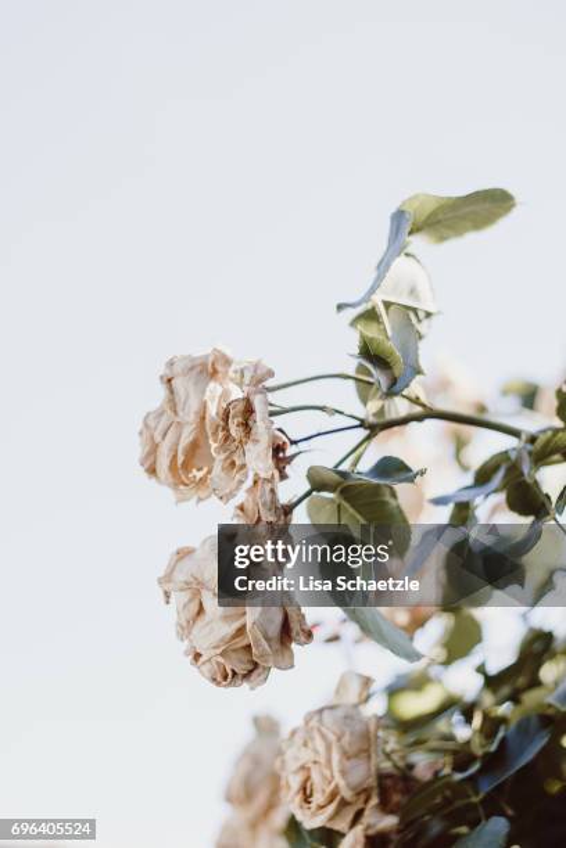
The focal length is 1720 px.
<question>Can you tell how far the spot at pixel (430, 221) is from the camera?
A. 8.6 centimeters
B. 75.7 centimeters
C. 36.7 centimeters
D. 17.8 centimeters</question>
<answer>B.</answer>
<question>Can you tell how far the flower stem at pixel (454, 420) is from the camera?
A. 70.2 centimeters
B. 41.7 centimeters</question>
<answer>A.</answer>
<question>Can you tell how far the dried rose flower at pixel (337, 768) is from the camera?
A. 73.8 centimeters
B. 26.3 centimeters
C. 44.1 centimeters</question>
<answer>A.</answer>
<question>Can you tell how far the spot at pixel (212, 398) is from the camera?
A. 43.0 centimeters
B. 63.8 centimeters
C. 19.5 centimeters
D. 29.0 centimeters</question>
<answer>B.</answer>
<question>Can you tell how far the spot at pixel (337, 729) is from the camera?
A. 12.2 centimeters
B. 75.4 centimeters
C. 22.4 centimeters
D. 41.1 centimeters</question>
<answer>B.</answer>
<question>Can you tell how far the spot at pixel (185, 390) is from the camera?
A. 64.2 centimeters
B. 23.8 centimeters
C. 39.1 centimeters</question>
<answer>A.</answer>
